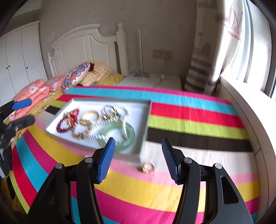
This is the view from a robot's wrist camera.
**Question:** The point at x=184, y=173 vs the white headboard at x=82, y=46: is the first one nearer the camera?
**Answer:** yes

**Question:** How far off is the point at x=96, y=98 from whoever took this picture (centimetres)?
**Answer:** Somewhere near 32.4 centimetres.

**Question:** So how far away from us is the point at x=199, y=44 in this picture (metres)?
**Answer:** The camera is 0.495 metres from the point at x=199, y=44.

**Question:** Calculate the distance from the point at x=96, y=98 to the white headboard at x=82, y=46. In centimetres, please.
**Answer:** Just about 113.4 centimetres.

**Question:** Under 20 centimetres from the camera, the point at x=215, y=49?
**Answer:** no

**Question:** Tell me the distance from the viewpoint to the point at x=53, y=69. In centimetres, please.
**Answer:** It's about 133.9 centimetres away.

